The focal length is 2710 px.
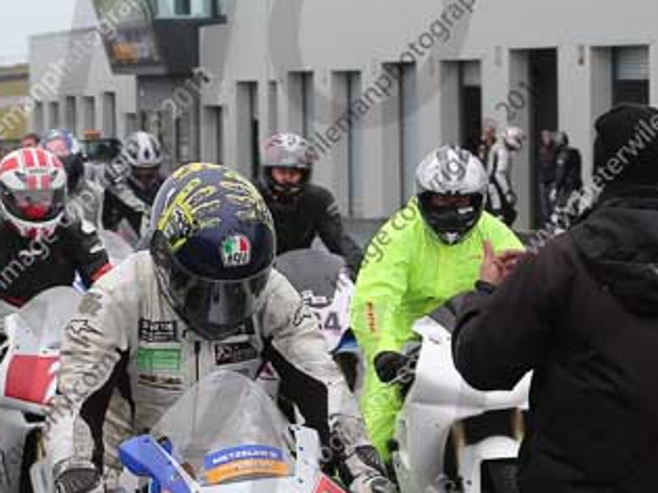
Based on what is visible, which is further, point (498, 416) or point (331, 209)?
point (331, 209)

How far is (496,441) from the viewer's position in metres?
10.8

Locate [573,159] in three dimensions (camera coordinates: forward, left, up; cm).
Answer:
(3847, -346, 122)

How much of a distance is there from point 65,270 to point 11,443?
1.56 metres

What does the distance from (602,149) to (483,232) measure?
5173 mm

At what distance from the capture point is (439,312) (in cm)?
1142

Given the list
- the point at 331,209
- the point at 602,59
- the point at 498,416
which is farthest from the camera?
the point at 602,59

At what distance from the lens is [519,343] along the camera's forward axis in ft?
21.8

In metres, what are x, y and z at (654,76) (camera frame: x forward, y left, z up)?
(39.45, -4.72, 2.46)

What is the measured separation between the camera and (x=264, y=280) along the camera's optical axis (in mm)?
7441

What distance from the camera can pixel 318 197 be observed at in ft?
51.1

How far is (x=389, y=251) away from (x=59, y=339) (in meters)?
1.50

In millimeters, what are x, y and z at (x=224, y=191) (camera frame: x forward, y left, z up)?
(7194, 277, 147)

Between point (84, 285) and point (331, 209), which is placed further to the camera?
point (331, 209)

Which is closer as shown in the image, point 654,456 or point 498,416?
point 654,456

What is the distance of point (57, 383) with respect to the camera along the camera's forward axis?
7.44 metres

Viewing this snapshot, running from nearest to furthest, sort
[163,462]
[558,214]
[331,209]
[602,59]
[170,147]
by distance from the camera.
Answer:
[163,462] → [331,209] → [558,214] → [602,59] → [170,147]

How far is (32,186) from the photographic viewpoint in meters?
12.2

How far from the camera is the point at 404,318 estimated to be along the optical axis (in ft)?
38.0

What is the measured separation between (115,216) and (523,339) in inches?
469

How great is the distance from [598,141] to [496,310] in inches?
29.2

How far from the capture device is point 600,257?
21.8 ft

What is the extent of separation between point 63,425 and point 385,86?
153 feet
